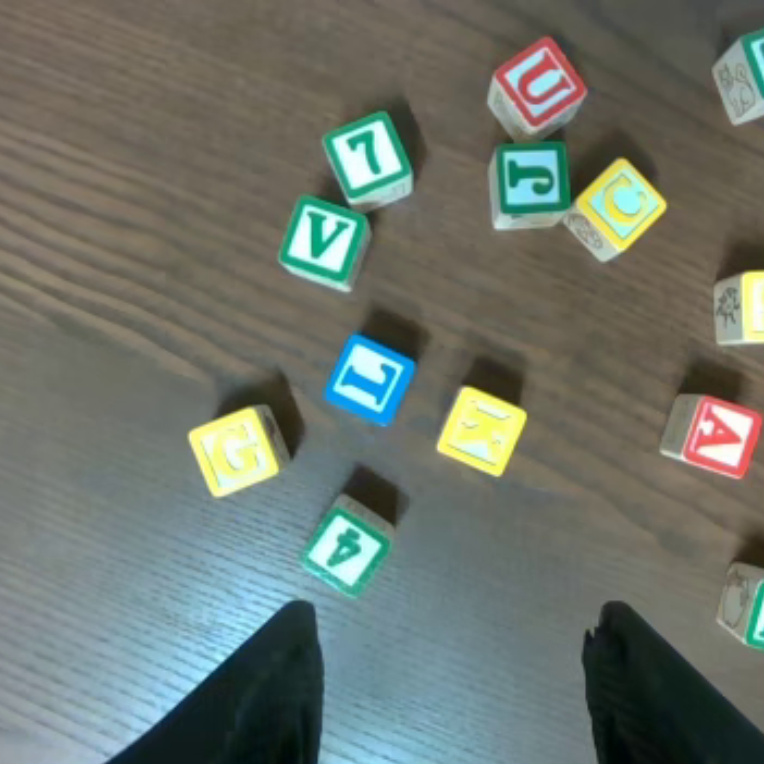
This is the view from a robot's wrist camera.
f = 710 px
> quick one: wrist camera frame, up or down for the fingers to point at the red-faced cube at (x=538, y=90)
A: up
B: down
A: up
> Distance, please: fingertips to the yellow cube at (x=479, y=436).
A: 115 mm
B: 206 mm
B: 206 mm
> Estimate how far from the lens the red-faced cube at (x=538, y=90) is.
A: 151 mm
B: 299 mm
B: 299 mm
> Which way is the red-faced cube at (x=538, y=90) from the fingertips, left or right, and how far?
A: 38 mm left
B: 38 mm right
B: 38 mm right
